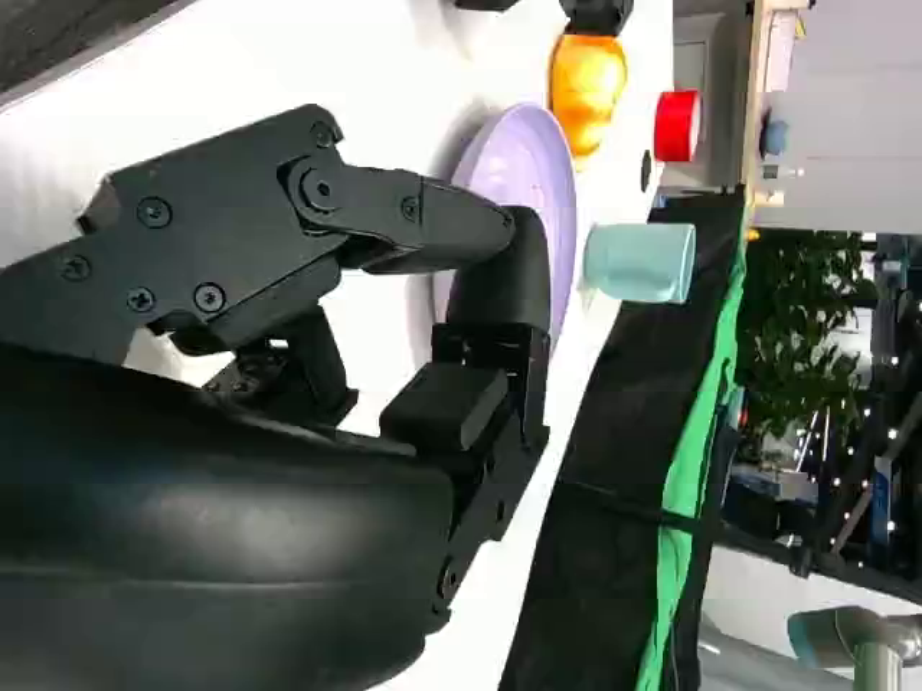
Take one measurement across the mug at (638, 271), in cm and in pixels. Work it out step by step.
True size ≈ 7.8 cm
Opposite edges: (638, 223), (638, 303)
Size in pixels = 303 - 223 = 80 px
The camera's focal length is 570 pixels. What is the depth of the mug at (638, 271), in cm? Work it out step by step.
Distance from the camera = focal length × true size / size in pixels = 570 × 7.8 / 80 = 55.6 cm
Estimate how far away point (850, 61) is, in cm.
192.6
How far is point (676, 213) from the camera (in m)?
1.14
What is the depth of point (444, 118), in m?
0.31
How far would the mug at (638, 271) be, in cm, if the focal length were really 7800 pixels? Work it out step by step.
Distance from the camera = focal length × true size / size in pixels = 7800 × 7.8 / 80 = 760.5 cm
